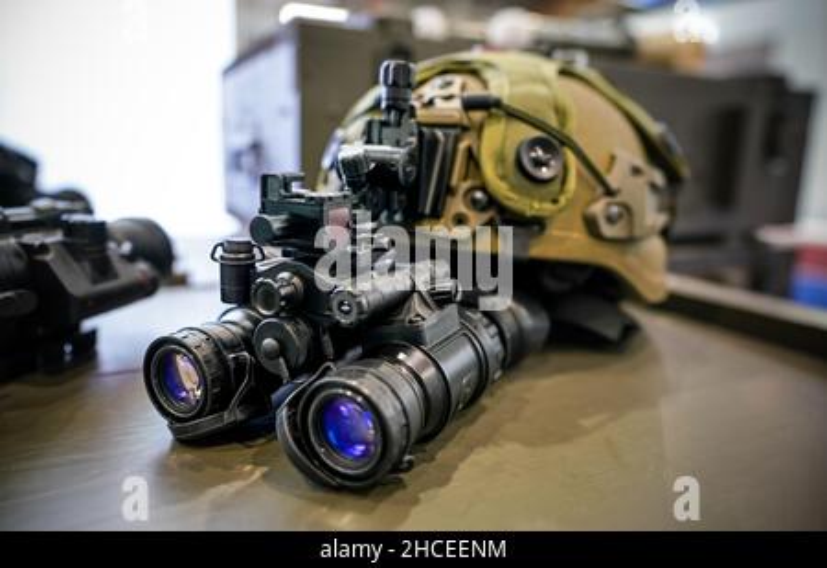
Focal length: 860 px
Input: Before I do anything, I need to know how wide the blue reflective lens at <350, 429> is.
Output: about 2.3 cm
